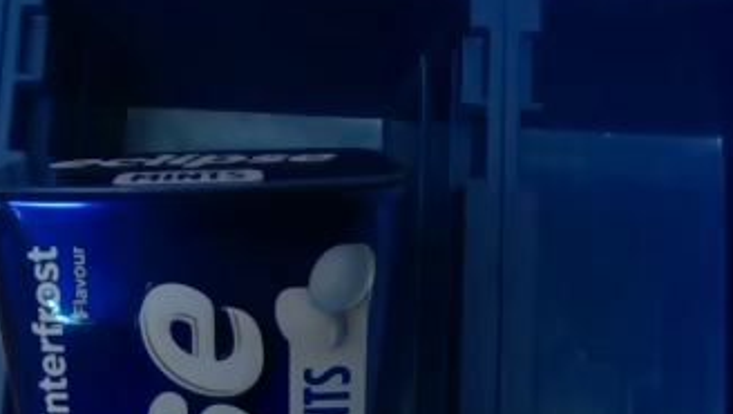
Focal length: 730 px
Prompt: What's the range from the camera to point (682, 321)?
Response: ~22.9 centimetres

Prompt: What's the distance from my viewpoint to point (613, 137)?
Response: ~23.8 centimetres

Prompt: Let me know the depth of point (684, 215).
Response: ~23.7 centimetres

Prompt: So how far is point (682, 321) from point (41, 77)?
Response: ~18.8 centimetres

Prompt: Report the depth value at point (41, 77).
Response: ~14.2 centimetres

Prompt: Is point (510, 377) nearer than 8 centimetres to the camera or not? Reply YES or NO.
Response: NO

